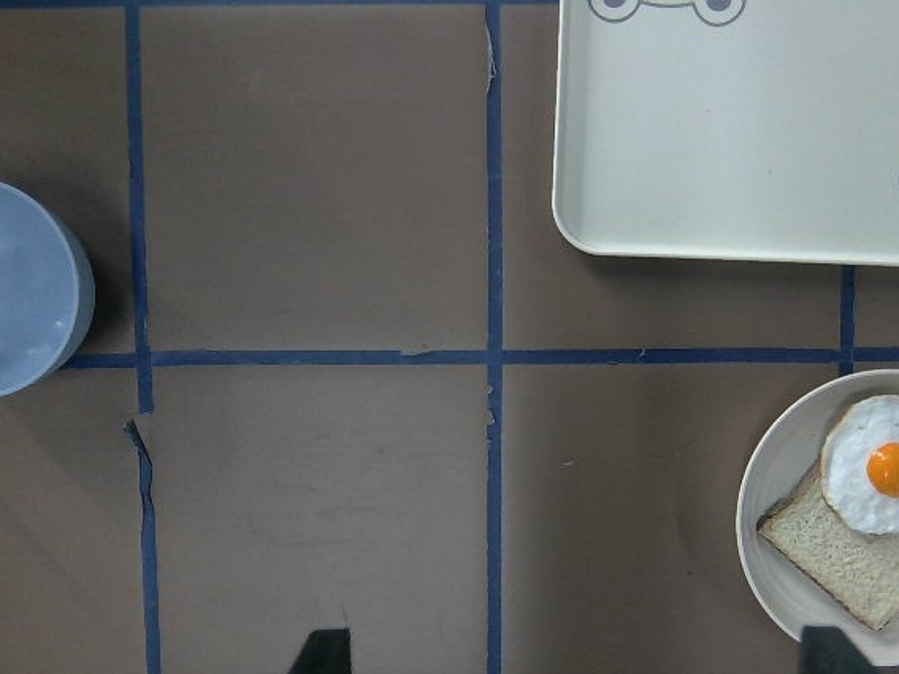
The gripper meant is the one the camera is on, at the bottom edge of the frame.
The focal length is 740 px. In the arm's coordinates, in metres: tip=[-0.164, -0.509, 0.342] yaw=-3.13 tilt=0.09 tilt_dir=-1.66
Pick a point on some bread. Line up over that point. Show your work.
Bread: pixel (872, 571)
Spot straight below the gripper: (529, 454)
Error right in the image ≈ 0.229 m
Error up in the image ≈ -0.082 m
Image right, in the arm's axes = (cos(yaw), sin(yaw)) = (cos(-3.13), sin(-3.13)) = (-1.000, -0.012)
Image up, in the arm's axes = (-sin(yaw), cos(yaw)) = (0.012, -1.000)
Move = error right × image right + error up × image up = 0.229 × (-1.000, -0.012) + (-0.082) × (0.012, -1.000) = (-0.230, 0.079) m
New position = tip + move = (-0.164, -0.509) + (-0.230, 0.079) = (-0.394, -0.430) m
Length of the move = √((-0.230)² + 0.079²) = 0.243 m
Lined up to begin with (within 0.02 m)? 0.243 ≥ 0.02, so no
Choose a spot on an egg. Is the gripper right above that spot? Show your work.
Egg: pixel (890, 455)
Spot straight below the gripper: (529, 454)
Error right in the image ≈ 0.234 m
Error up in the image ≈ -0.002 m
Image right, in the arm's axes = (cos(yaw), sin(yaw)) = (cos(-3.13), sin(-3.13)) = (-1.000, -0.012)
Image up, in the arm's axes = (-sin(yaw), cos(yaw)) = (0.012, -1.000)
Move = error right × image right + error up × image up = 0.234 × (-1.000, -0.012) + (-0.002) × (0.012, -1.000) = (-0.234, -0.001) m
New position = tip + move = (-0.164, -0.509) + (-0.234, -0.001) = (-0.398, -0.510) m
Length of the move = √((-0.234)² + (-0.001)²) = 0.234 m
Lined up (within 0.02 m)? 0.234 ≥ 0.02, so no
